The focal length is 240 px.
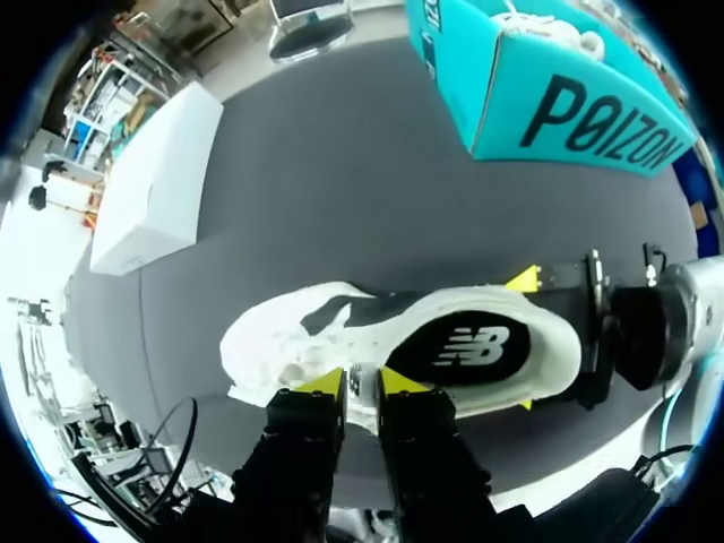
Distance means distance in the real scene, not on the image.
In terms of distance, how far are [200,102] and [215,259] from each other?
0.971 ft

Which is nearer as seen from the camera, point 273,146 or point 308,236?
point 308,236

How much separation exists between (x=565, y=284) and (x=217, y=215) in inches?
15.66

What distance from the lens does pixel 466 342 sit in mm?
166

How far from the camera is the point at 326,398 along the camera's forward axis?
0.086 m

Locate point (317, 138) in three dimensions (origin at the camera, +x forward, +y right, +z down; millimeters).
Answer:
(255, -56, -171)

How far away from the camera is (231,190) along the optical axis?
27.9cm

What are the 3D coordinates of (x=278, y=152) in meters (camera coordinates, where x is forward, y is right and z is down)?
(0.266, -0.109, -0.163)

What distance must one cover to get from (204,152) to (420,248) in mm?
369

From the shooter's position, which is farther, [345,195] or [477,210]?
[345,195]

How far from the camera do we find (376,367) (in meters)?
0.118

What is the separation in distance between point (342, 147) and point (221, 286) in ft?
0.740

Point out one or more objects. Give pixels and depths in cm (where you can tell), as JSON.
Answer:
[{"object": "white box", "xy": [153, 182]}, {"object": "teal shoebox", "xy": [566, 102]}, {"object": "dark insole", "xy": [475, 347], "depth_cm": 16.3}]

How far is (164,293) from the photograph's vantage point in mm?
299

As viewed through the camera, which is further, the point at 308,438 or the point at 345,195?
the point at 345,195

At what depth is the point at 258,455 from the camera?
0.056 metres

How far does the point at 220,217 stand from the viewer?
27.8cm

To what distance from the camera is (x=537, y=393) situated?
0.333 ft
